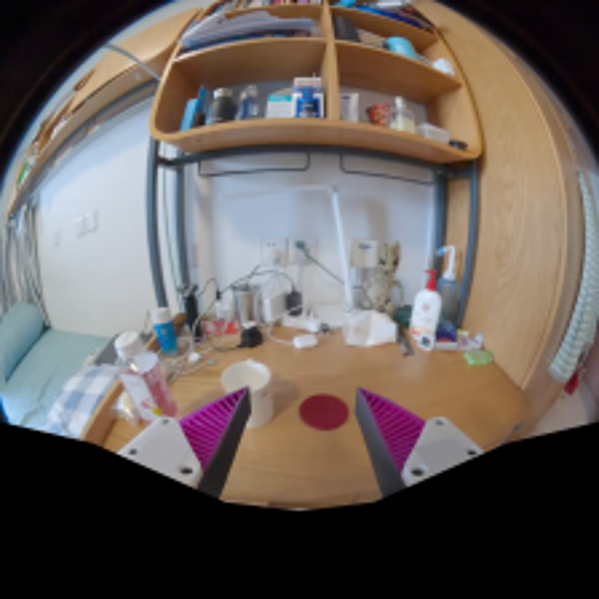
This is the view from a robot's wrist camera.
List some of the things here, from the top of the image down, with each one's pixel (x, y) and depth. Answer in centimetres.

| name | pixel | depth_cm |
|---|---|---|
| blue white box | [279, 105] | 37.9 |
| blue bottle | [308, 108] | 37.1 |
| blue bottle | [447, 284] | 57.6 |
| black power adapter | [292, 300] | 64.5 |
| white pump bottle | [426, 311] | 53.4 |
| blue bottle | [161, 319] | 46.2 |
| white tissue pack | [362, 327] | 56.0 |
| black power adapter | [252, 335] | 55.9 |
| green soap bar | [474, 356] | 45.1 |
| clear pink bottle | [145, 365] | 23.7 |
| white cup | [252, 375] | 36.9 |
| red round coaster | [322, 413] | 36.8 |

